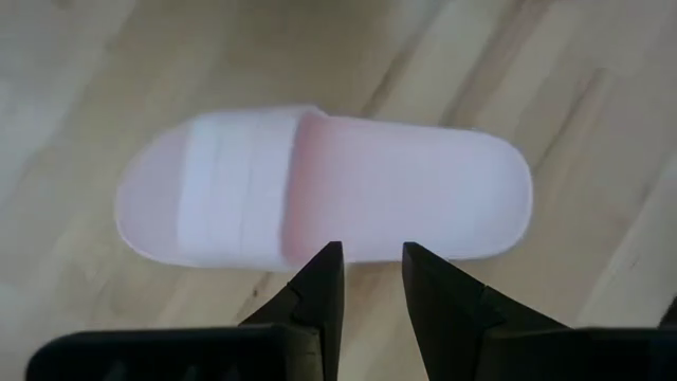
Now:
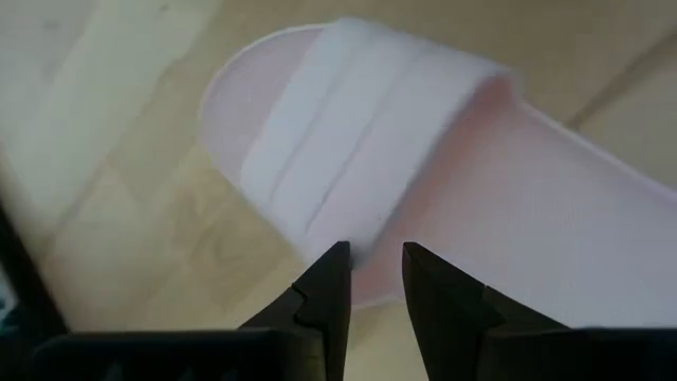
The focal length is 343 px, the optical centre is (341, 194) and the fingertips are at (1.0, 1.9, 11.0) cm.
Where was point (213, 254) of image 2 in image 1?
[109, 308]
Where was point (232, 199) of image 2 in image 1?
[118, 258]
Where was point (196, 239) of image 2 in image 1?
[92, 299]
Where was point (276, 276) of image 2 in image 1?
[169, 312]
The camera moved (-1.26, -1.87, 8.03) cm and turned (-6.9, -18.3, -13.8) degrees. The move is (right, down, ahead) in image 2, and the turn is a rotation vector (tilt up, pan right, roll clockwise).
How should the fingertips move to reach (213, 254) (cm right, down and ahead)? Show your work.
In image 1: (109, 308)
Lens distortion: small
Corrected for the turn = (109, 308) rotated by (6.9, 18.3, 13.8) degrees = (235, 214)
Parallax in y = 214 - 254 = -40 px
Pixels from centre = 214 - 194 = 20 px
Depth = (focal length · move down - pixels from centre · move ahead) / parallax = (343 · (-1.87) - 20 · 8.03) / (-40) = (-641.41 - 160.6) / (-40) = -802.01 / (-40) = 20.1 cm
Right of the camera = (x - centre x) · depth / focal length = (213 - 341) · 20.1 / 343 = -7.5 cm
Down from the camera = (y - centre y) · depth / focal length = (254 - 194) · 20.1 / 343 = 3.5 cm
From the fingertips = (right, down, depth) - fingertips = (-7.5, 3.5, 20.1) - (1.0, 1.9, 11.0) = (-8.5, 1.6, 9.1) cm
Between the fingers? no
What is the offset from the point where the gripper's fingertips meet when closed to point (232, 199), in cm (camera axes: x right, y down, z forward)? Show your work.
In image 1: (118, 258)
Lens distortion: small
Corrected for the turn = (118, 258) rotated by (6.9, 18.3, 13.8) degrees = (248, 175)
Parallax in y = 175 - 199 = -24 px
Pixels from centre = 175 - 194 = -19 px
Depth = (focal length · move down - pixels from centre · move ahead) / parallax = (343 · (-1.87) - (-19) · 8.03) / (-24) = (-641.41 - (-152.57)) / (-24) = -488.84 / (-24) = 20.4 cm
Right of the camera = (x - centre x) · depth / focal length = (232 - 341) · 20.4 / 343 = -6.5 cm
Down from the camera = (y - centre y) · depth / focal length = (199 - 194) · 20.4 / 343 = 0.3 cm
From the fingertips = (right, down, depth) - fingertips = (-6.5, 0.3, 20.4) - (1.0, 1.9, 11.0) = (-7.5, -1.6, 9.4) cm
Between the fingers? no
